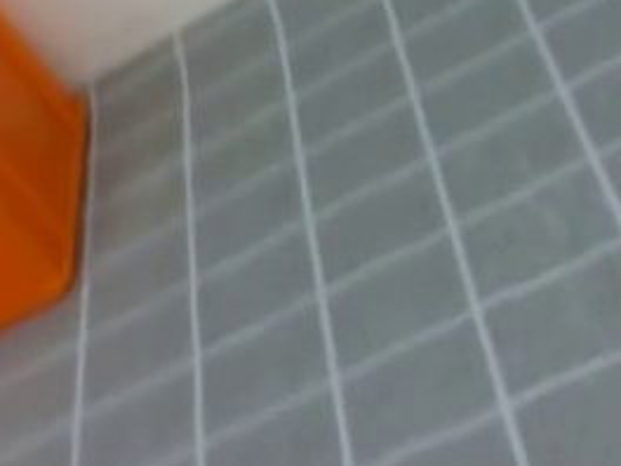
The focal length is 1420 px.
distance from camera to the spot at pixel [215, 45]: 63.2 centimeters
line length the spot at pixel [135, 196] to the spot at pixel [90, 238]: 2.5 centimeters
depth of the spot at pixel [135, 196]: 58.1 centimeters
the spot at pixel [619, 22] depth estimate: 49.4 centimeters
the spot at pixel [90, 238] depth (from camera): 57.4 centimeters
